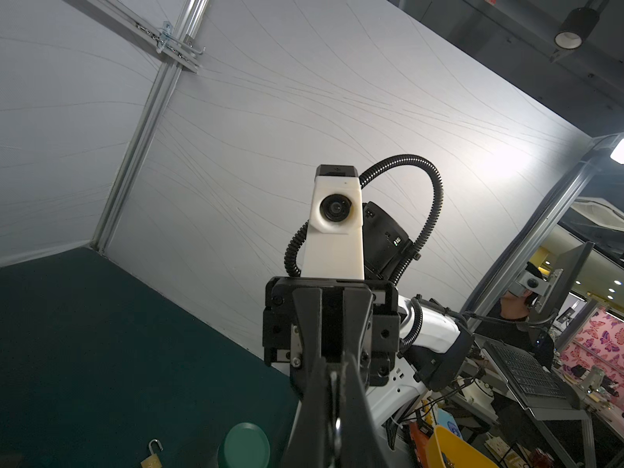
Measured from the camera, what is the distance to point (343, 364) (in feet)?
0.296

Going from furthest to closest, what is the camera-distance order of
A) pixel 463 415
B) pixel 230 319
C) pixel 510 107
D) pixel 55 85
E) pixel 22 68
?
pixel 463 415 → pixel 230 319 → pixel 510 107 → pixel 55 85 → pixel 22 68

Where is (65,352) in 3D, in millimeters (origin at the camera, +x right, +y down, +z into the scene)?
(-467, 211, 541)

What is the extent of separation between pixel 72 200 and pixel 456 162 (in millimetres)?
977

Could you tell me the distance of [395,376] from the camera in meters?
0.476

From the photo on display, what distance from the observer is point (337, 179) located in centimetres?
17.9

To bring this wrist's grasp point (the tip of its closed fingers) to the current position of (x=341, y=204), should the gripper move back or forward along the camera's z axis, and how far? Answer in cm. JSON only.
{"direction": "forward", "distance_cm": 8.6}

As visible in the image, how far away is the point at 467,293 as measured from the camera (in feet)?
2.316

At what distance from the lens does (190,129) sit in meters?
0.748

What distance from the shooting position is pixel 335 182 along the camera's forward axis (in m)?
0.177

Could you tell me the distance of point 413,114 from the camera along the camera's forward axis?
2.120 feet

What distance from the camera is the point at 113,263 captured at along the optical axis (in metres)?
0.787

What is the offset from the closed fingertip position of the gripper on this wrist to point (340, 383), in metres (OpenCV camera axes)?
(0.003, -0.006, -0.016)

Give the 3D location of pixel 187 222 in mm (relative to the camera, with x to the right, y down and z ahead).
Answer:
(-364, -32, 800)

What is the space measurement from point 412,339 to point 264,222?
1.687ft

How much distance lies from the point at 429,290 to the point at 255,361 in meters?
0.521

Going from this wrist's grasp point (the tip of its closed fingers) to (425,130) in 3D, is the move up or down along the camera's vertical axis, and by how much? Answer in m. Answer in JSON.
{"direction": "up", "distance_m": 0.298}

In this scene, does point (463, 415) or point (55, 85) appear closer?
point (55, 85)

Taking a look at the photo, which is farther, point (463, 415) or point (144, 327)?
point (463, 415)

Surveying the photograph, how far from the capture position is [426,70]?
0.622 metres

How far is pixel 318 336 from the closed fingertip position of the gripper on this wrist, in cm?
5.3

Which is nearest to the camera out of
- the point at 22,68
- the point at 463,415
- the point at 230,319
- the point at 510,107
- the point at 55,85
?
the point at 22,68

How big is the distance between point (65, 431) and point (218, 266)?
0.426 meters

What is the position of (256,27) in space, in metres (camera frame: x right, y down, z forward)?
(-0.141, -0.498, 0.672)

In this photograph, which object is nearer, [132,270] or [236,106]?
[236,106]

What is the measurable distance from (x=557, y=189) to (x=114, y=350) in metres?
1.080
